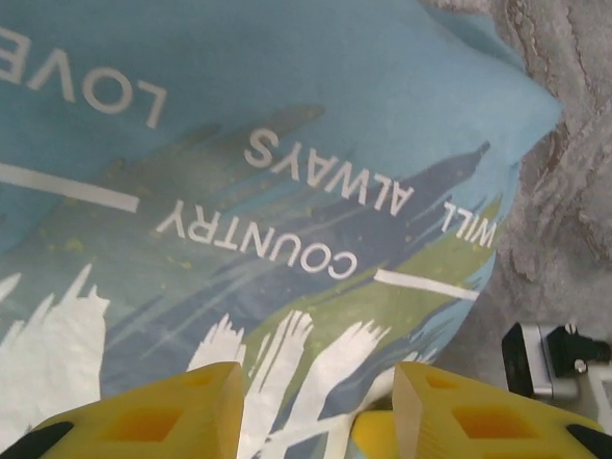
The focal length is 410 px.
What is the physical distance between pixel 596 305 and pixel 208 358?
0.33m

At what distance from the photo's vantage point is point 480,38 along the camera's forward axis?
0.20 m

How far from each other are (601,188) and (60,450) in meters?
0.34

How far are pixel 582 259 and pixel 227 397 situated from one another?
31.6 cm

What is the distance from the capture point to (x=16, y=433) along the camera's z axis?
14.8 centimetres

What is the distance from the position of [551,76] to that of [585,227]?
0.401 feet

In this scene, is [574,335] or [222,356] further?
[574,335]

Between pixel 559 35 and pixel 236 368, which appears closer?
pixel 236 368

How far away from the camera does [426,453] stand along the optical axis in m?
0.07

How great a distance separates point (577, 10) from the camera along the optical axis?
23.1 centimetres

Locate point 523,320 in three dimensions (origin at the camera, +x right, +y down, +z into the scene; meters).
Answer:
(0.154, 0.065, 0.285)

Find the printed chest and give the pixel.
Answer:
(286,116)

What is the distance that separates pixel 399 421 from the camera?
8.7 centimetres

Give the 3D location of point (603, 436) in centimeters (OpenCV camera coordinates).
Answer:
(4.4, 3.1, 5.9)

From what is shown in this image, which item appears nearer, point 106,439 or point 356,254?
point 106,439

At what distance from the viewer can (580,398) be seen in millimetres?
191

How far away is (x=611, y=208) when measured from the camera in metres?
0.30

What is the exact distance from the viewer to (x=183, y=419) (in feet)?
0.21
